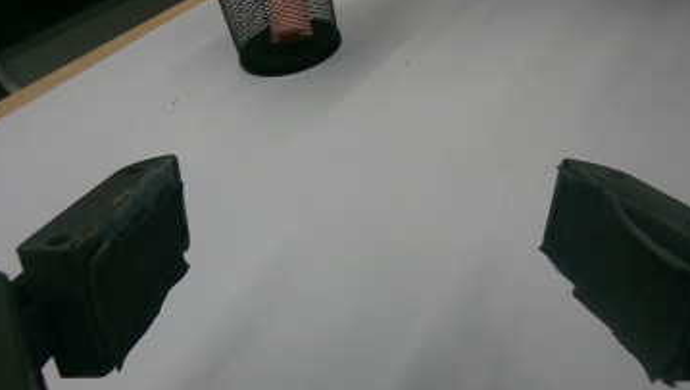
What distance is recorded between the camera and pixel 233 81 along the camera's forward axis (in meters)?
0.318

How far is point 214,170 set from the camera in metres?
0.245

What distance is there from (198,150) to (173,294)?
106 mm

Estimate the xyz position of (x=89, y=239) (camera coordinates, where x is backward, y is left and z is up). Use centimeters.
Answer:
(-6.7, 4.2, -0.7)

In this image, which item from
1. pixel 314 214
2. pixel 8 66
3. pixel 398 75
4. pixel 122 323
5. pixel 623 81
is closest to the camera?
pixel 122 323

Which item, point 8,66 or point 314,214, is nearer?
point 314,214

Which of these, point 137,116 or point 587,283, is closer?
point 587,283

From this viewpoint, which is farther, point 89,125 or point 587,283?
point 89,125

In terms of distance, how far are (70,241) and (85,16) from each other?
6.175ft

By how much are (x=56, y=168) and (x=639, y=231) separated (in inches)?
12.60

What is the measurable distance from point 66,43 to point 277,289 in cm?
178.1

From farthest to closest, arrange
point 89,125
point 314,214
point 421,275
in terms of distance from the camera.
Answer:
1. point 89,125
2. point 314,214
3. point 421,275

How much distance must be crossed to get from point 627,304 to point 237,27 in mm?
292

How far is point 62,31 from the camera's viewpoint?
1.498 meters

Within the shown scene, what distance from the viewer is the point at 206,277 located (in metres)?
0.190

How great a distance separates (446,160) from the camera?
0.717 feet

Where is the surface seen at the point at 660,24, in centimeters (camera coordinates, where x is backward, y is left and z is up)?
(-27.5, -20.7, 11.2)

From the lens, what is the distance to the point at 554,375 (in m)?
0.138

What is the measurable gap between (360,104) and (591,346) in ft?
0.594

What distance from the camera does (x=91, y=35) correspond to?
5.185ft

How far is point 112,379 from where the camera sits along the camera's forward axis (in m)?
0.163

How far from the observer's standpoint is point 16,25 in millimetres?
1423

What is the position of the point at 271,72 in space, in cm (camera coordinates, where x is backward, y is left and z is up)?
(-30.9, 5.4, 9.2)
